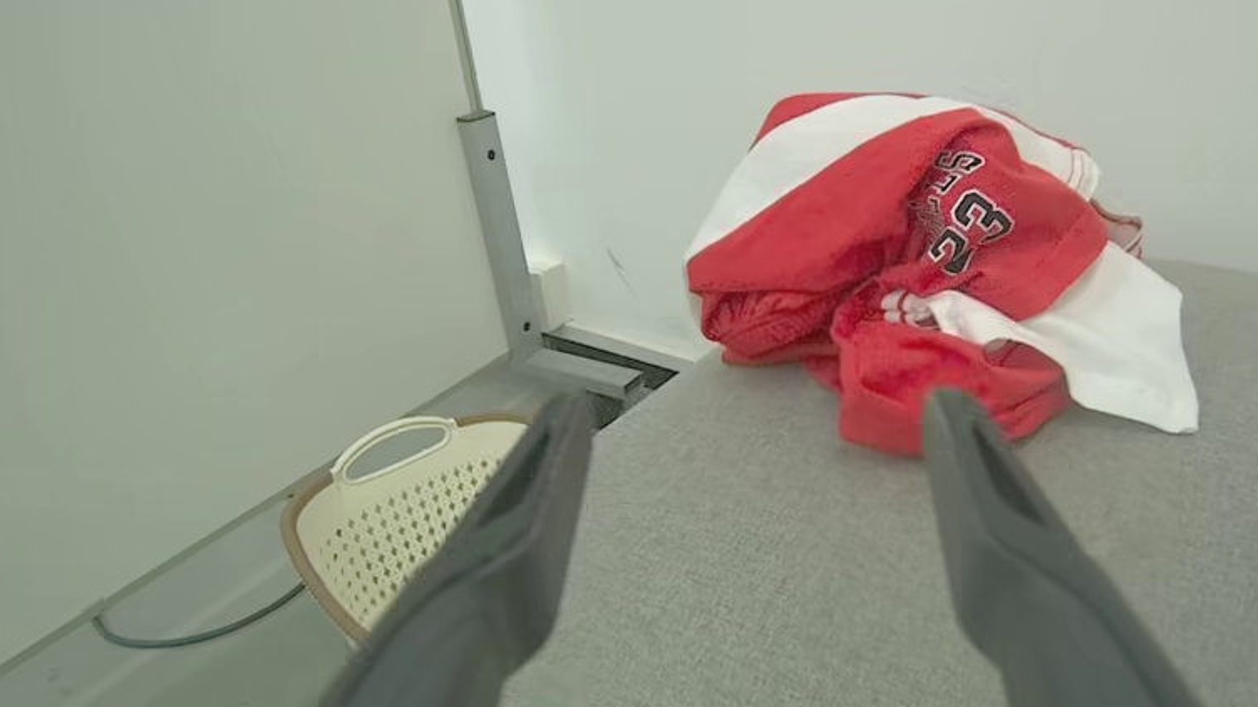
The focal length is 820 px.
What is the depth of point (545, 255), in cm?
110.0
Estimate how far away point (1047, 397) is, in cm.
34.3
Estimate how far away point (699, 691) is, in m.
0.271
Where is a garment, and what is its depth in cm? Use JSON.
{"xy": [915, 262], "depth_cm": 36.0}
